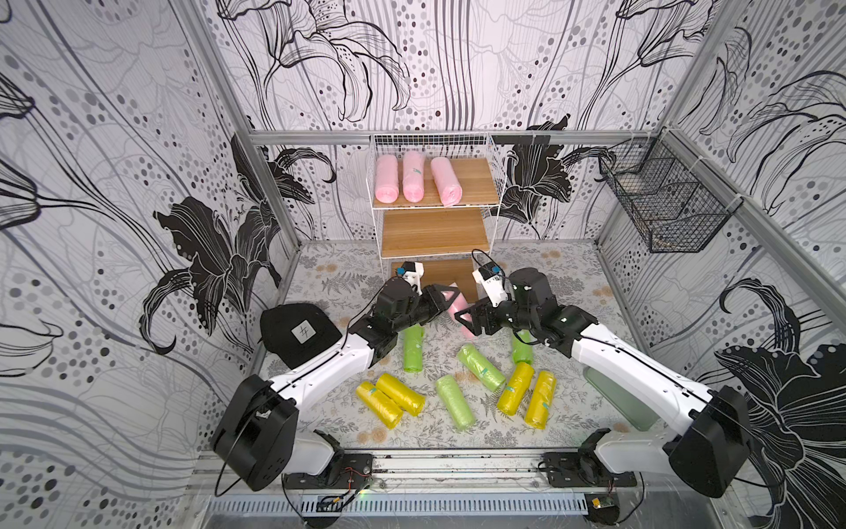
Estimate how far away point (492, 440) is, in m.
0.80
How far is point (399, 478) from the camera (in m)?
0.75
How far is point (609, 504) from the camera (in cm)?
73.1
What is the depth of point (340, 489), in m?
0.73
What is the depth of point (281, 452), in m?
0.45
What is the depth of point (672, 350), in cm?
91.8
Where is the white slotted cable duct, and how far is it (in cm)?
(395, 504), 71.6 cm
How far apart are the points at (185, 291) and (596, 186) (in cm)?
122.4
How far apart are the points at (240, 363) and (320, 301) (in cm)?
28.5
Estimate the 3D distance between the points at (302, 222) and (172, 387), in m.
0.67
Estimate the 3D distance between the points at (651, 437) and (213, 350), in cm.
98.0
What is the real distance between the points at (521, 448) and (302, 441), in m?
0.52
